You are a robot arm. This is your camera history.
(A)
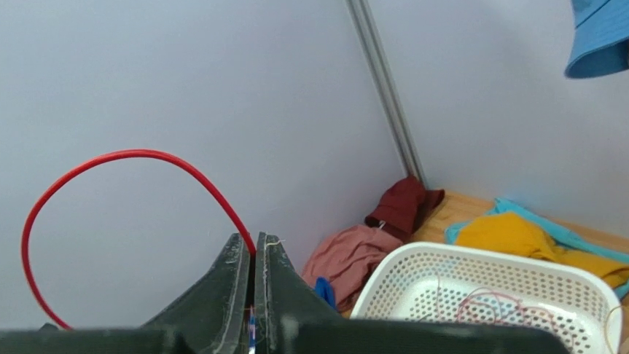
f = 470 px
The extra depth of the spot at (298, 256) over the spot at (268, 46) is 6.0 inches.
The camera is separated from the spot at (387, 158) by 45.8 inches.
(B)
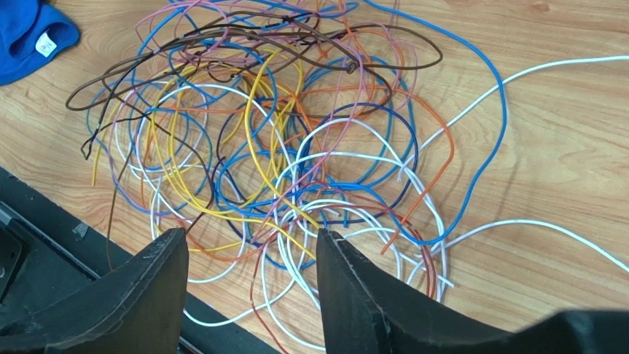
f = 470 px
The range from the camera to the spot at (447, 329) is 2.9 inches.
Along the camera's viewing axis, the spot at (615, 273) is 9.9 inches out.
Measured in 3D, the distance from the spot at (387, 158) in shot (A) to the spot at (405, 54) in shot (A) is 10.2 inches.
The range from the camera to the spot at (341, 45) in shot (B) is 13.6 inches.
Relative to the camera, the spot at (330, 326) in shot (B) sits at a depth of 4.7 inches.
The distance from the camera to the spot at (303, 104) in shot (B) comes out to 13.6 inches.
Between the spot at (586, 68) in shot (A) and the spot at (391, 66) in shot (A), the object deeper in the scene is the spot at (391, 66) in shot (A).
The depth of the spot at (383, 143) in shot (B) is 12.4 inches.
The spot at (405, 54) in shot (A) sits 39.7 inches from the camera.
